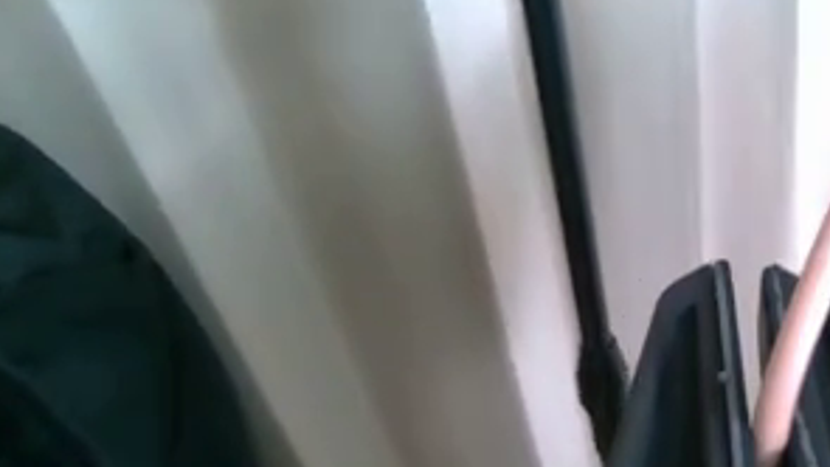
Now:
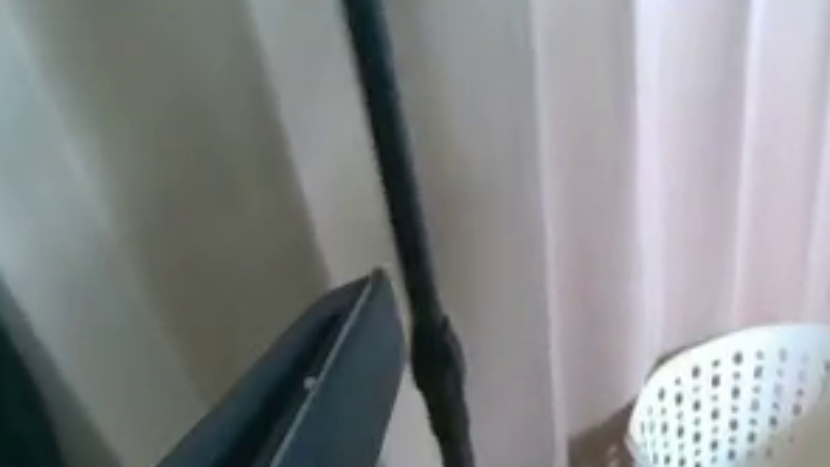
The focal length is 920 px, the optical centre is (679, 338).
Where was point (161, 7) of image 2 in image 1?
[353, 38]
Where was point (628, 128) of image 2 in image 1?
[790, 141]
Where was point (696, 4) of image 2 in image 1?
out of view
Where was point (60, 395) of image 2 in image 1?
[256, 406]
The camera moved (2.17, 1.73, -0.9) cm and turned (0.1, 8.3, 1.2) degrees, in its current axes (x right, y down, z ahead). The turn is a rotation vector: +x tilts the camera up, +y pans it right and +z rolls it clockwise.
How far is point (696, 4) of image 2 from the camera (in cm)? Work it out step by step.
In image 1: out of view, so can't triangulate
Depth ≈ 85.8 cm
